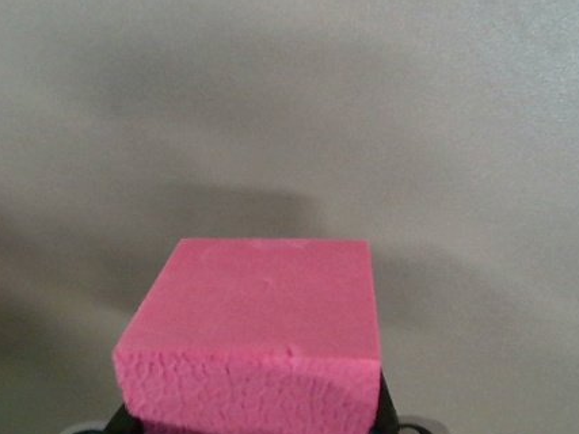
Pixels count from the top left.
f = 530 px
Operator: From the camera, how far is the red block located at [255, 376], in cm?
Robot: I'd say 11.9 cm.
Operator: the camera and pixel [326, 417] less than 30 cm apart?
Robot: Yes
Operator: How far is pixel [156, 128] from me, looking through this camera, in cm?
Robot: Roughly 22.3 cm.
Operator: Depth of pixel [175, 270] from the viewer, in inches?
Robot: Roughly 6.0 in.
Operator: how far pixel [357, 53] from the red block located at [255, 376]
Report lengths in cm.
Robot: Close to 12.9 cm.
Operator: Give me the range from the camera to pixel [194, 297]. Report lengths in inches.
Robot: About 5.5 in from the camera.
